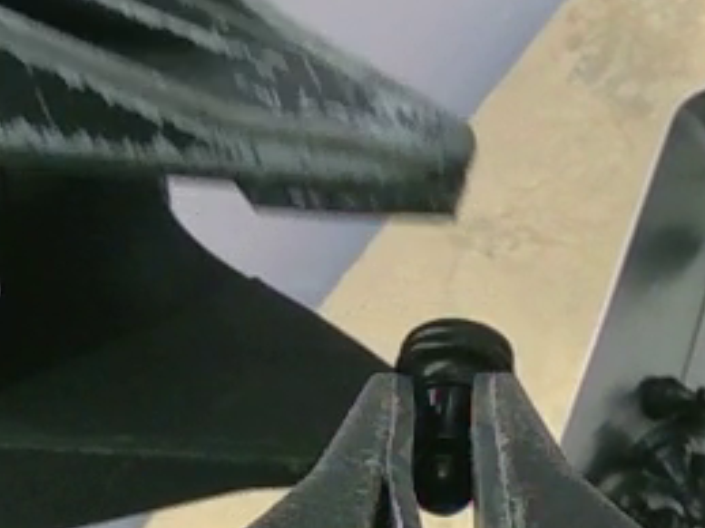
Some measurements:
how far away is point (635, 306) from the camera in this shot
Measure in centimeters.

37.7 cm

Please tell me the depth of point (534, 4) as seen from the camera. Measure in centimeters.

62.6 cm

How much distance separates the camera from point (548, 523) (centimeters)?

9.3 cm

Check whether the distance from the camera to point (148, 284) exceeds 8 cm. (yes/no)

yes

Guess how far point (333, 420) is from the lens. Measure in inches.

6.3 in

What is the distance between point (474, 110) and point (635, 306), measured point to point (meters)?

0.275 m

